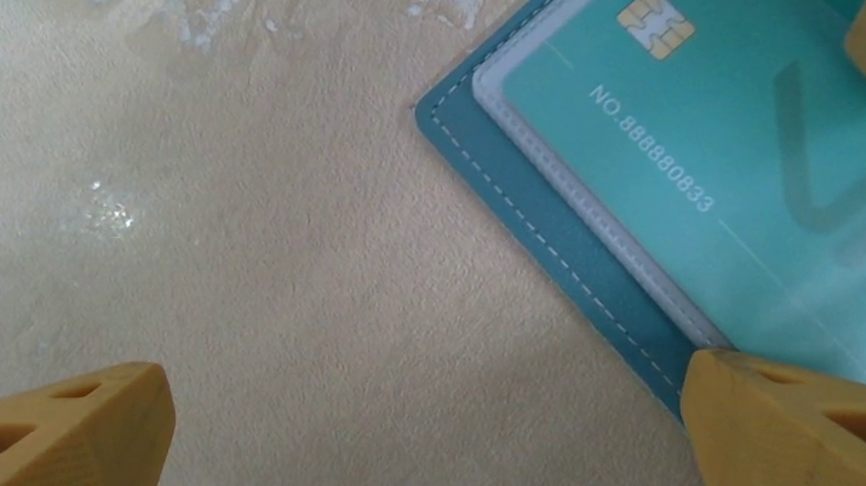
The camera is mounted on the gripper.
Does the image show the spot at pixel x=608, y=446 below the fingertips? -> yes
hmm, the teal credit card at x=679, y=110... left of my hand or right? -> right
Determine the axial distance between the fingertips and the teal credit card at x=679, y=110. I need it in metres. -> 0.020 m
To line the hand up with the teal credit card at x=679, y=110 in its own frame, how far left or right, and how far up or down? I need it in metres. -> 0.044 m right, then 0.041 m up
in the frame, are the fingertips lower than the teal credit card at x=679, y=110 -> yes
